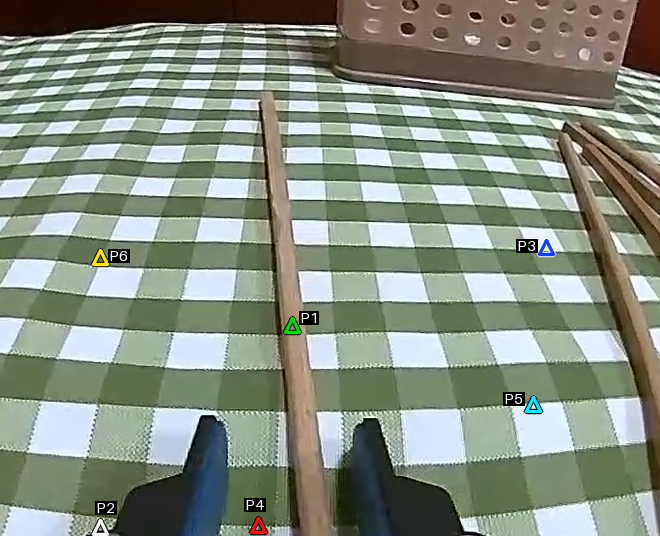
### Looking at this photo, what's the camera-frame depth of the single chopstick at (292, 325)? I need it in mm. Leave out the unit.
158

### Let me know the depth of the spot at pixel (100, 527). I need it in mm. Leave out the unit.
108

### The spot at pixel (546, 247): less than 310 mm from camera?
Yes

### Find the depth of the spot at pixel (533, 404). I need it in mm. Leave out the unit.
144

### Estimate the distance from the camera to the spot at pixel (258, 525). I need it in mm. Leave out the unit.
113

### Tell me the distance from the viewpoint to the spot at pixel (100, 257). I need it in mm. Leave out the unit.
180

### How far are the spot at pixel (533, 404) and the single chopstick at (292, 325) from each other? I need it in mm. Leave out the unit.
67

